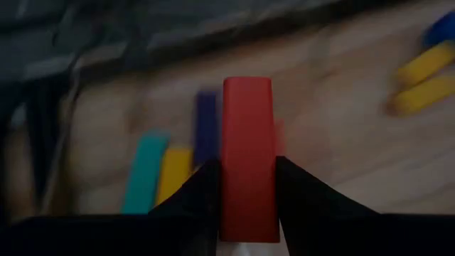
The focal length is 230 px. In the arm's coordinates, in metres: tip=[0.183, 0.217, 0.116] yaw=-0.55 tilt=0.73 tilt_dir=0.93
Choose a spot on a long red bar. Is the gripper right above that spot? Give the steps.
Long red bar: at (247, 135)
Going straight down, the gripper lands at: (250, 170)
Gap right in the image: about -0.003 m
Gap up in the image: about 0.013 m
Image right, in the arm's axes = (cos(yaw), sin(yaw)) = (cos(-0.55), sin(-0.55)) = (0.853, -0.523)
Image up, in the arm's axes = (-sin(yaw), cos(yaw)) = (0.523, 0.853)
Move = gap right * image right + gap up * image up = -0.003 * (0.853, -0.523) + 0.013 * (0.523, 0.853) = (0.004, 0.013) m
New position = tip + move = (0.183, 0.217) + (0.004, 0.013) = (0.187, 0.230) m
Distance to move = sqrt(0.004^2 + 0.013^2) = 0.014 m
Lined up (within 0.02 m)? 0.014 < 0.02, so yes
